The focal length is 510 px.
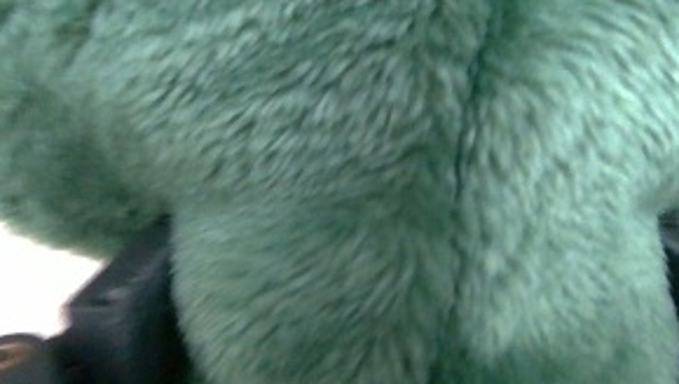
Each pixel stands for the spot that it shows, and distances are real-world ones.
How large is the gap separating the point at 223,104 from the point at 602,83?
5.1 centimetres

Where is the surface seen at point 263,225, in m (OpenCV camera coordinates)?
(-0.011, 0.005, 0.072)

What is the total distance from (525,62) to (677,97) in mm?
23

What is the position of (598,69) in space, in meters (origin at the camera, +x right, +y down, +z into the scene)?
(0.035, -0.016, 0.067)

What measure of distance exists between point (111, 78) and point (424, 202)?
0.156 ft

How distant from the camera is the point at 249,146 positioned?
0.070 meters

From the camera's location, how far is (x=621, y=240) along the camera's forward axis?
70 millimetres

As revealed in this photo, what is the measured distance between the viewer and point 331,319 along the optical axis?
6.9cm

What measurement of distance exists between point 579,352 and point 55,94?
85 mm

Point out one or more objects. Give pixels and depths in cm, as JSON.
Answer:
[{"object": "fur", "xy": [394, 158], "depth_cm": 6.9}]

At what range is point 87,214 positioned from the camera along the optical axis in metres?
0.086

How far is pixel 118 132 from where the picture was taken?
0.076 m

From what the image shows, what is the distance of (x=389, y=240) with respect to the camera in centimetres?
6.9

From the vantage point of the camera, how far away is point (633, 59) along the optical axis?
67 mm

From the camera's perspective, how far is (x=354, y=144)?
0.226ft
